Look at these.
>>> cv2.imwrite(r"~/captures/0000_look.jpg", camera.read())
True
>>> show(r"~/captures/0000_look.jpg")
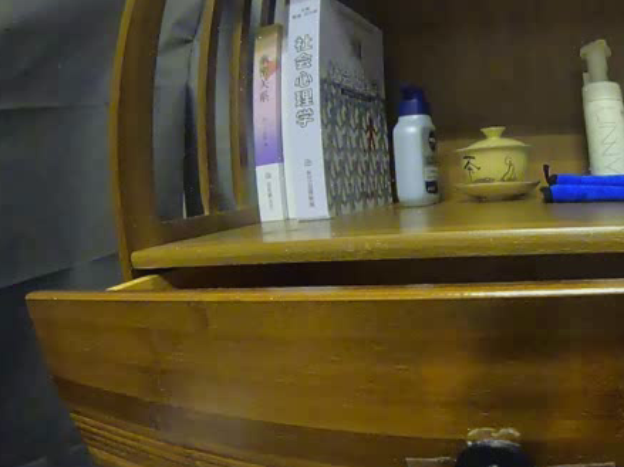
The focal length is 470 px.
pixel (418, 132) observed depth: 42.2 centimetres
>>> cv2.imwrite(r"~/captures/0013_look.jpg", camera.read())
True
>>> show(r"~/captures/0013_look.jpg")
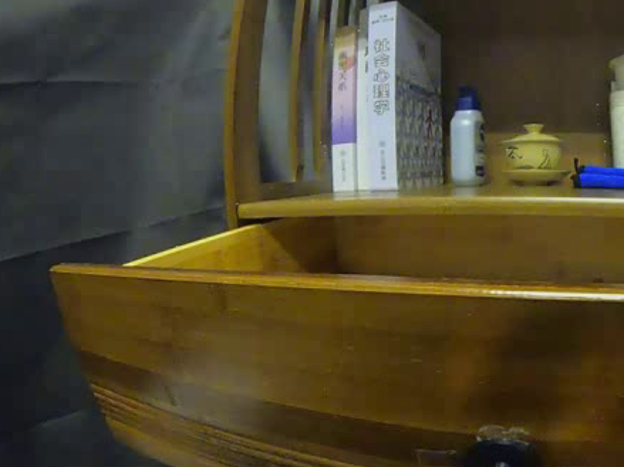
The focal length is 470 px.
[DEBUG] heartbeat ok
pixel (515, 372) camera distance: 11.4 centimetres
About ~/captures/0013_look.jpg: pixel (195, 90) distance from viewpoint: 99.8 centimetres
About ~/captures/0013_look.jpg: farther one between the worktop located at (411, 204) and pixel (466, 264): pixel (466, 264)
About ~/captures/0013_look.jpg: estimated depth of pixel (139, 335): 19.6 centimetres
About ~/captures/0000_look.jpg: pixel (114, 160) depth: 31.0 centimetres
